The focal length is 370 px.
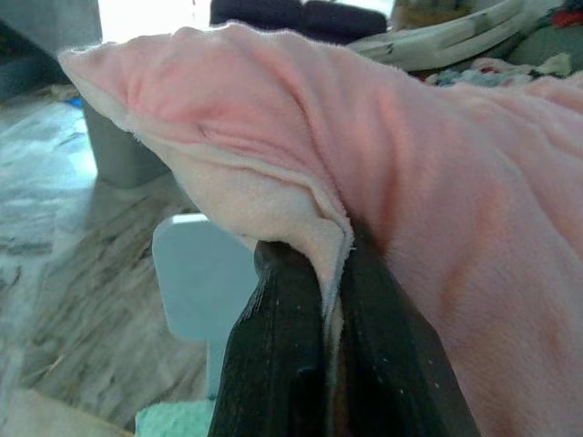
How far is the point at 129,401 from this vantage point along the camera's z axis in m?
0.934

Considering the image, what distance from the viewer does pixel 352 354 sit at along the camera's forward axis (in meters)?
0.062

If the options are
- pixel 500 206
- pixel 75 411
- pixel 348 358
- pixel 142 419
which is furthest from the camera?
pixel 75 411

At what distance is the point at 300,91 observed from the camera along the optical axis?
104 mm

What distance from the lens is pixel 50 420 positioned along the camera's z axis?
87.9 centimetres

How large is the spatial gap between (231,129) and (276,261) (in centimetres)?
4.3

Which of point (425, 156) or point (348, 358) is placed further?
point (425, 156)

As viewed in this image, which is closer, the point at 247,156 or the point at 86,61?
the point at 247,156

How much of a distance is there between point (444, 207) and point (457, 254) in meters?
0.012

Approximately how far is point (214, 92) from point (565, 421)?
110mm

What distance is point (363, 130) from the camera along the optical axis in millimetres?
102

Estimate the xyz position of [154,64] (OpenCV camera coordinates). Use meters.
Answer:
(-0.045, -0.049, 0.117)

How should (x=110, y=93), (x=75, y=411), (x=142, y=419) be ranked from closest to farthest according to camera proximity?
(x=110, y=93) < (x=142, y=419) < (x=75, y=411)

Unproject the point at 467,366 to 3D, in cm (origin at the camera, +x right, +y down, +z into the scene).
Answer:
(3.6, 3.1, 7.8)

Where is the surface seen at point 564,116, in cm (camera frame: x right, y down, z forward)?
(10.5, -4.0, 14.5)

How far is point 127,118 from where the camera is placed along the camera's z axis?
0.117 metres

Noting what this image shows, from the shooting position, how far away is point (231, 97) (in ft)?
0.334

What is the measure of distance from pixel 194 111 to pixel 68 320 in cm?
123.4

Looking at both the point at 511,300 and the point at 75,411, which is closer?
the point at 511,300

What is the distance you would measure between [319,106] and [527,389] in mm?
81

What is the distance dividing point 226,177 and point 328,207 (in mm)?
30

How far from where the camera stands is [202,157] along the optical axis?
9.8 centimetres

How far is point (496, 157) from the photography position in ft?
0.332
